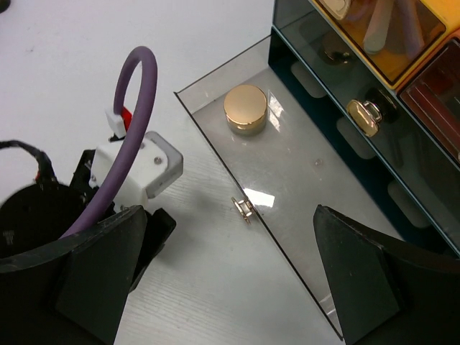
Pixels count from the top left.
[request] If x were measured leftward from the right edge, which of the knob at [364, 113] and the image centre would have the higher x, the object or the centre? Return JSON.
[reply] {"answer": "the centre"}
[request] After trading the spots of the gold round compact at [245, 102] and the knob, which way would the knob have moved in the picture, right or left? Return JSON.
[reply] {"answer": "left"}
